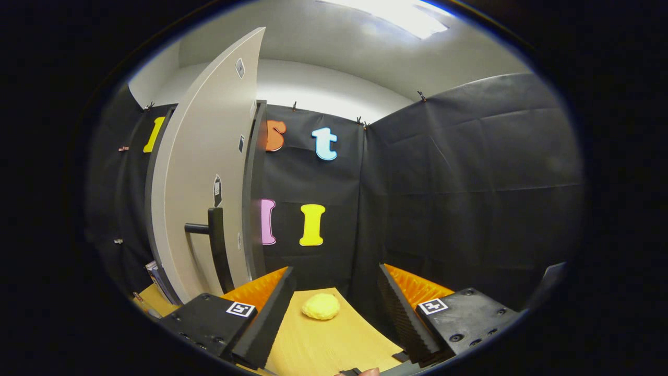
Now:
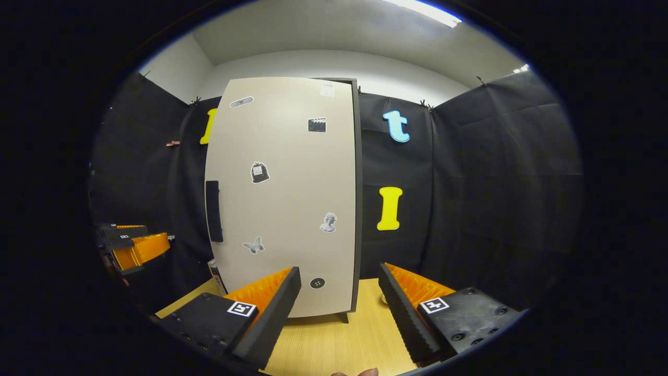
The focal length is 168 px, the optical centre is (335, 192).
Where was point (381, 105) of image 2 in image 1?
[312, 122]
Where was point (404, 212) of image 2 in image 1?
[328, 229]
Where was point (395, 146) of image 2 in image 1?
[321, 164]
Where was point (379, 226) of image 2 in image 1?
[301, 242]
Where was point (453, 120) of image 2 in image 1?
[384, 137]
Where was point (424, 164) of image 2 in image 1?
[350, 182]
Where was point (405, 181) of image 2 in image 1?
[329, 199]
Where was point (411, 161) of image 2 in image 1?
[336, 178]
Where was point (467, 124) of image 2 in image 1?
[397, 141]
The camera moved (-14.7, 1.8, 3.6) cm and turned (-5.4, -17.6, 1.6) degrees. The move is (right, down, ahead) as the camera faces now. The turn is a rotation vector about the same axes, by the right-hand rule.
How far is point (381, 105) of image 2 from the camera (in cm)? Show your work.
In image 1: (312, 122)
Lens distortion: too large to triangulate
Depth ≈ 87.9 cm
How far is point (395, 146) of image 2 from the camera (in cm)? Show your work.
In image 1: (321, 164)
Lens distortion: too large to triangulate
Depth ≈ 88.9 cm
